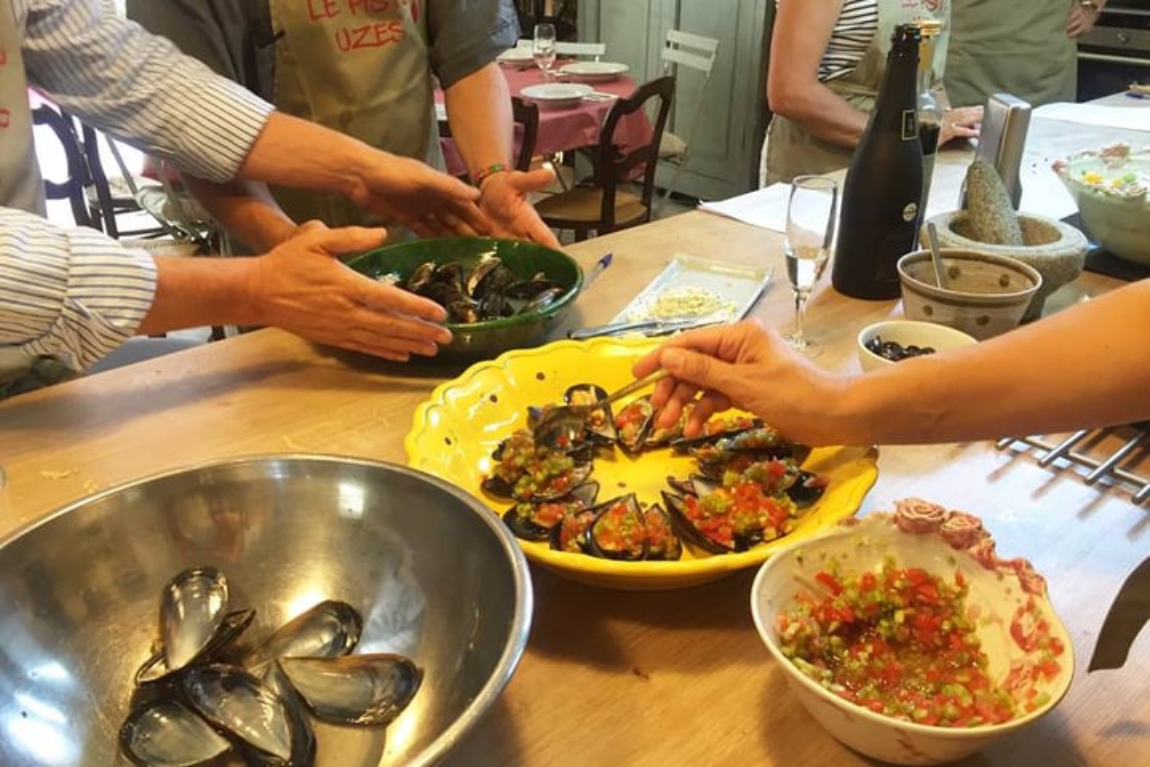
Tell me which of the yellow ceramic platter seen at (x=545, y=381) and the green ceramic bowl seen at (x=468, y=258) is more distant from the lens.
the green ceramic bowl
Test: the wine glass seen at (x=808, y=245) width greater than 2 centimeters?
yes
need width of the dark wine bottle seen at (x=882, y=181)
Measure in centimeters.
approximately 8.0 centimeters
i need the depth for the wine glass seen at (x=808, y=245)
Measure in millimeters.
approximately 1369 millimeters
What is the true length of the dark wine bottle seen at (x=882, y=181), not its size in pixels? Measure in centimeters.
approximately 29.5 centimeters
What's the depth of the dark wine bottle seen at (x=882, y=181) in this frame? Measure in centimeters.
approximately 141.2 centimeters
